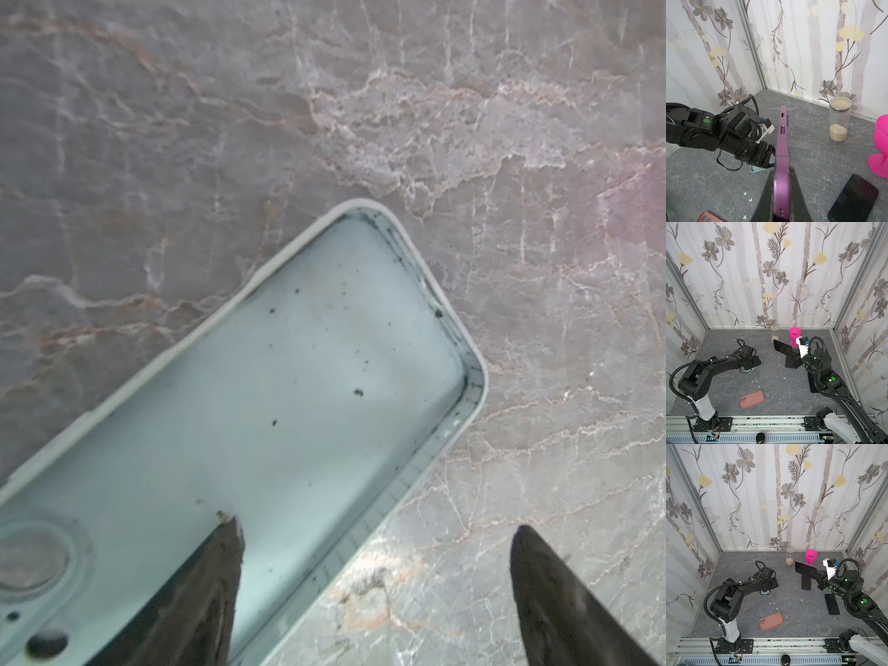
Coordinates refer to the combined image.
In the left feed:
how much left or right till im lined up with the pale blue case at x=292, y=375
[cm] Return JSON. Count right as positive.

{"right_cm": -2.3}

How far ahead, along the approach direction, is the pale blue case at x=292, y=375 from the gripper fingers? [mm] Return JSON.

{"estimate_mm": 28}

